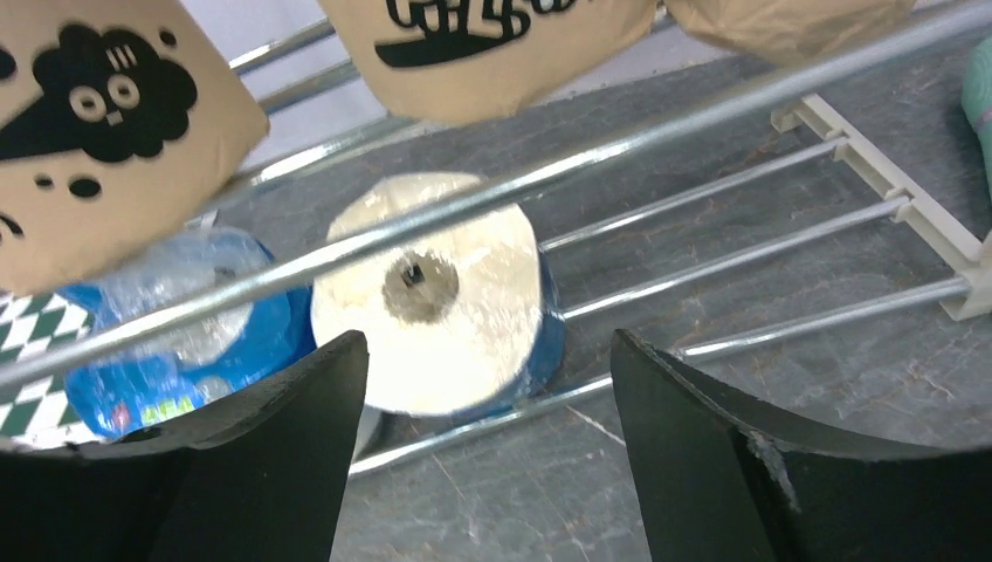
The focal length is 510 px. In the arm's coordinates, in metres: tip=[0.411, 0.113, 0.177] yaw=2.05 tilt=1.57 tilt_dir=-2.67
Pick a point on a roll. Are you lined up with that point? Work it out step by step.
Roll: pixel (449, 299)
Where the gripper would land if lowered vertically: (586, 497)
Error right in the picture ≈ -0.030 m
Error up in the picture ≈ 0.048 m
Picture right, in the arm's axes = (cos(yaw), sin(yaw)) = (cos(2.05), sin(2.05)) = (-0.461, 0.887)
Picture up, in the arm's axes = (-sin(yaw), cos(yaw)) = (-0.887, -0.461)
Move = error right · picture right + error up · picture up = -0.030 · (-0.461, 0.887) + 0.048 · (-0.887, -0.461) = (-0.029, -0.049) m
Target = tip + move = (0.411, 0.113) + (-0.029, -0.049) = (0.382, 0.064) m
Length of the move = √((-0.029)² + (-0.049)²) = 0.057 m
Lined up (within 0.02 m)? 0.057 ≥ 0.02, so no
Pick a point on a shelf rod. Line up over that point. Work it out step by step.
Shelf rod: pixel (773, 90)
Where the gripper would land if lowered vertically: (586, 497)
Error right in the picture ≈ 0.090 m
Error up in the picture ≈ 0.045 m
Picture right, in the arm's axes = (cos(yaw), sin(yaw)) = (cos(2.05), sin(2.05)) = (-0.461, 0.887)
Picture up, in the arm's axes = (-sin(yaw), cos(yaw)) = (-0.887, -0.461)
Move = error right · picture right + error up · picture up = 0.090 · (-0.461, 0.887) + 0.045 · (-0.887, -0.461) = (-0.081, 0.059) m
Target = tip + move = (0.411, 0.113) + (-0.081, 0.059) = (0.330, 0.172) m
Length of the move = √((-0.081)² + 0.059²) = 0.100 m
Lined up already (within 0.02 m)? 0.100 ≥ 0.02, so no
